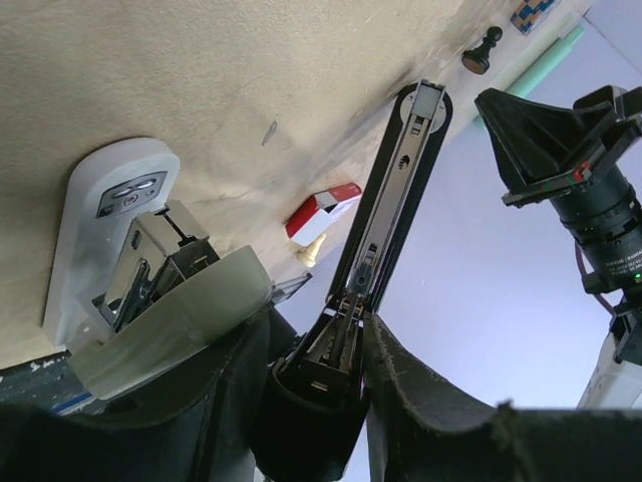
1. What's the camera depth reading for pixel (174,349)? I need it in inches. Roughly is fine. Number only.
5
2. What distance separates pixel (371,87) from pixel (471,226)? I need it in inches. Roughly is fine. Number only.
26
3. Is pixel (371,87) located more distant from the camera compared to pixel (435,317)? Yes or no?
No
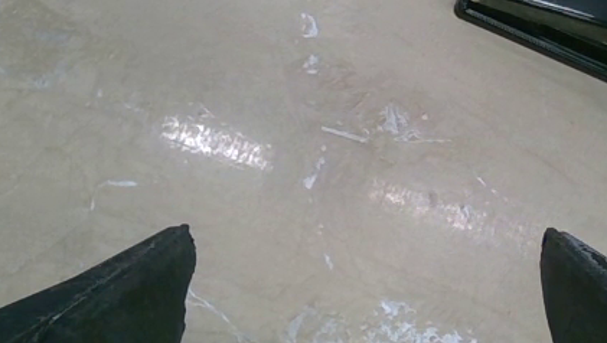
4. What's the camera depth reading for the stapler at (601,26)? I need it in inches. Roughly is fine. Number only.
12
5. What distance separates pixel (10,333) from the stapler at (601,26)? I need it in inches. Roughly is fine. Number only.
12
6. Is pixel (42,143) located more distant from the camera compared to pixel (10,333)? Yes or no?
Yes
